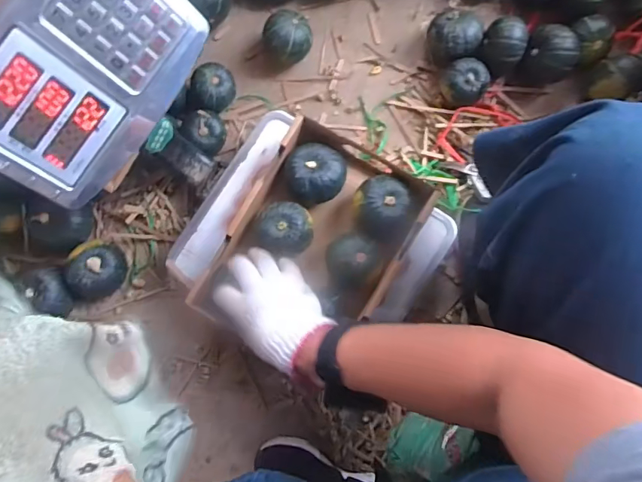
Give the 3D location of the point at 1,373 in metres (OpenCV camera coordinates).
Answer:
(-0.213, 0.088, 0.294)

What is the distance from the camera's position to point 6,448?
27.5 cm

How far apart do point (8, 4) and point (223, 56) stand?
42.3 cm

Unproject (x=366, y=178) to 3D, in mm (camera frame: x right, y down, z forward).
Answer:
(64, -87, 647)

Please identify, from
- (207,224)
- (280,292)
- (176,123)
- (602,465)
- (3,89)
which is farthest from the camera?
(176,123)

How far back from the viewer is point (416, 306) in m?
0.75

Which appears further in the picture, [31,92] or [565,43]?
[565,43]

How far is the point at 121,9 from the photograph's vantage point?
1.400 feet

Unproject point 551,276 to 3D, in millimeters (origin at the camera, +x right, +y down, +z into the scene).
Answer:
(176, 27, 360)

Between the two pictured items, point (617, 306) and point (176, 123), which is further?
point (176, 123)

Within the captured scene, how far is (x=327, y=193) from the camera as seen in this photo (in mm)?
621

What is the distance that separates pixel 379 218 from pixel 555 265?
26.8cm

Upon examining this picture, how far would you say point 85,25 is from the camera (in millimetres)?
413

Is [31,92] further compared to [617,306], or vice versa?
[31,92]

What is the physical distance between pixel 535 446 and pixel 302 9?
74.8 cm

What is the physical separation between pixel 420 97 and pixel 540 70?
0.18m

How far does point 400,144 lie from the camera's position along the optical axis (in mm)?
762

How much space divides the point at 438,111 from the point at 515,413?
21.72 inches

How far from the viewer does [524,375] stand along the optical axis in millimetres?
318

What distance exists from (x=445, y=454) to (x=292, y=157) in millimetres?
420

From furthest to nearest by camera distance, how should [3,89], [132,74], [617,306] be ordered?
[132,74] > [3,89] > [617,306]

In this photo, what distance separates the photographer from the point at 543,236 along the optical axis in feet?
1.18

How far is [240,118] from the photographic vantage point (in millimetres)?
776
